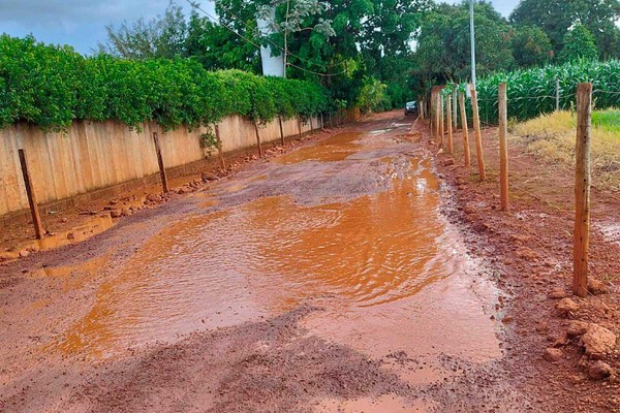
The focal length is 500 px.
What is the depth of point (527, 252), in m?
5.430
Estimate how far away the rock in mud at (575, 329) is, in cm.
360.0
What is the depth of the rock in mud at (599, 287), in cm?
421.9
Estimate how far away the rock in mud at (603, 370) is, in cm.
311.5
